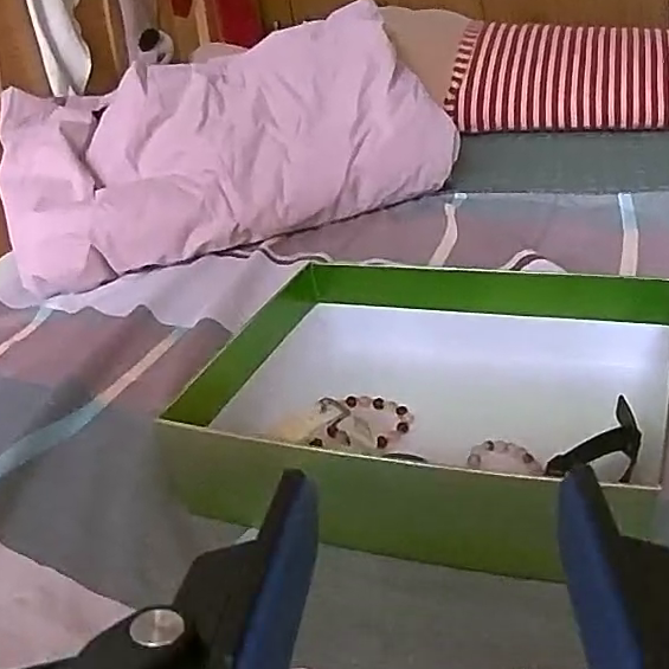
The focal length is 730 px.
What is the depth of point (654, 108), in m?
1.03
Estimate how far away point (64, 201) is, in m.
0.71
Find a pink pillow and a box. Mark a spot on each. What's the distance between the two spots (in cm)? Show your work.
Pink pillow: at (312, 128), depth ≈ 79.6 cm
Box: at (528, 358), depth ≈ 50.7 cm
Gap in the image plane ≈ 31.3 cm
Depth gap = 79.6 - 50.7 = 28.9 cm
Distance = √(gap in the image plane² + depth gap²) = √(31.3² + 28.9²) = 42.6 cm
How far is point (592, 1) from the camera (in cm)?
121.6
